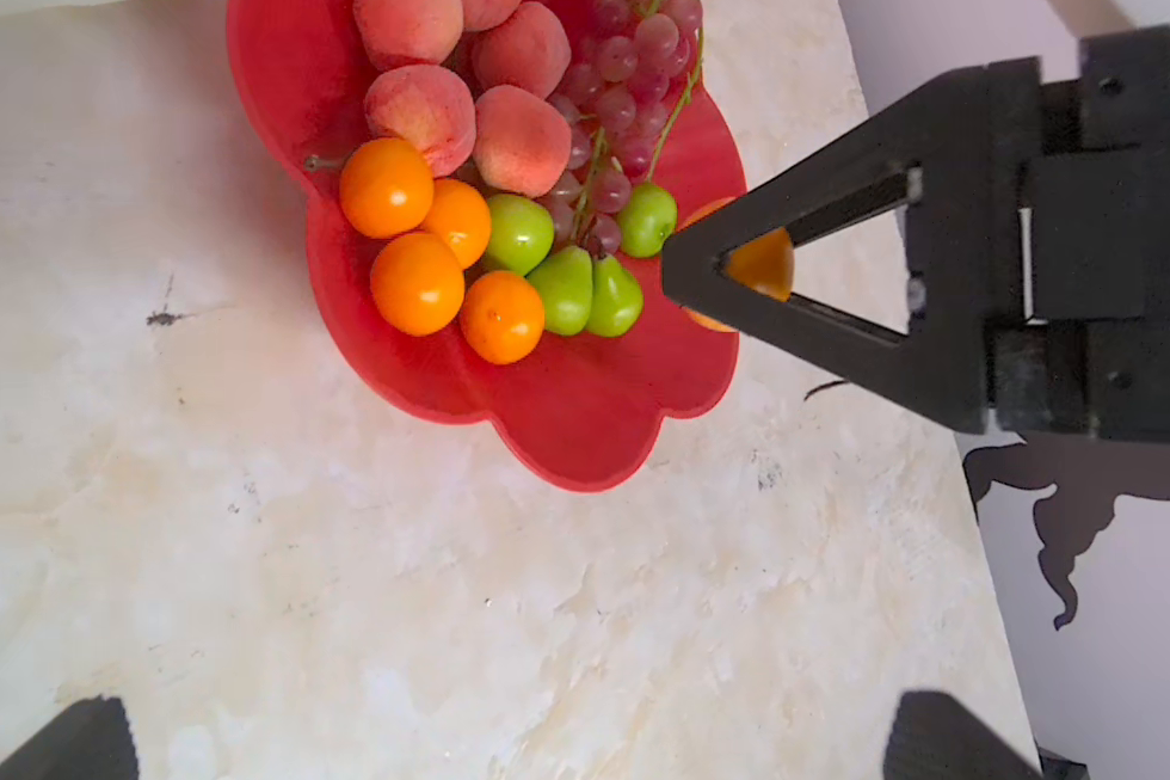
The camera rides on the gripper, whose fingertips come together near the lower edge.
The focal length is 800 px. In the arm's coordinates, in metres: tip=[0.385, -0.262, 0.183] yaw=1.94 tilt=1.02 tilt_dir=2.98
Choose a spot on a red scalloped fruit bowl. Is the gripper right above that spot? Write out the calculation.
Red scalloped fruit bowl: pixel (576, 405)
Spot straight below the gripper: (94, 675)
Error right in the picture ≈ 0.153 m
Error up in the picture ≈ 0.085 m
Picture right, in the arm's axes = (cos(yaw), sin(yaw)) = (cos(1.94), sin(1.94)) = (-0.361, 0.933)
Picture up, in the arm's axes = (-sin(yaw), cos(yaw)) = (-0.933, -0.361)
Move = error right · picture right + error up · picture up = 0.153 · (-0.361, 0.933) + 0.085 · (-0.933, -0.361) = (-0.135, 0.112) m
Target = tip + move = (0.385, -0.262) + (-0.135, 0.112) = (0.250, -0.150) m
Distance to move = √((-0.135)² + 0.112²) = 0.175 m
Lined up (within 0.02 m)? 0.175 ≥ 0.02, so no
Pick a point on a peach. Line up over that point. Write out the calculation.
Peach: pixel (416, 102)
Spot straight below the gripper: (94, 675)
Error right in the picture ≈ 0.066 m
Error up in the picture ≈ 0.171 m
Picture right, in the arm's axes = (cos(yaw), sin(yaw)) = (cos(1.94), sin(1.94)) = (-0.361, 0.933)
Picture up, in the arm's axes = (-sin(yaw), cos(yaw)) = (-0.933, -0.361)
Move = error right · picture right + error up · picture up = 0.066 · (-0.361, 0.933) + 0.171 · (-0.933, -0.361) = (-0.183, 0.000) m
Target = tip + move = (0.385, -0.262) + (-0.183, 0.000) = (0.202, -0.262) m
Distance to move = √((-0.183)² + 0.000²) = 0.183 m
Lined up before the move (within 0.02 m)? 0.183 ≥ 0.02, so no
